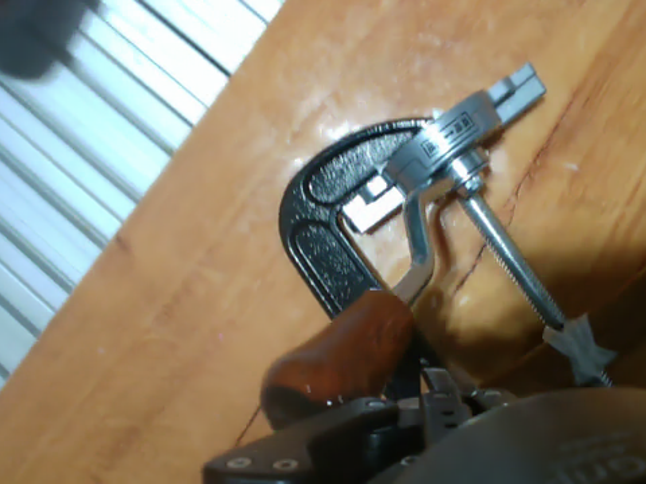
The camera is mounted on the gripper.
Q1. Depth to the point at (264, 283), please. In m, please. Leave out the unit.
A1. 0.450

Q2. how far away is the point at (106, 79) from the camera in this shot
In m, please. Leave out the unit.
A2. 0.465

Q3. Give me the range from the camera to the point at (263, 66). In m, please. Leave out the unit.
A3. 0.440

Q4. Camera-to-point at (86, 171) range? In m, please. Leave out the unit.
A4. 0.473

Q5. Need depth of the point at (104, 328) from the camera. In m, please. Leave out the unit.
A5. 0.474

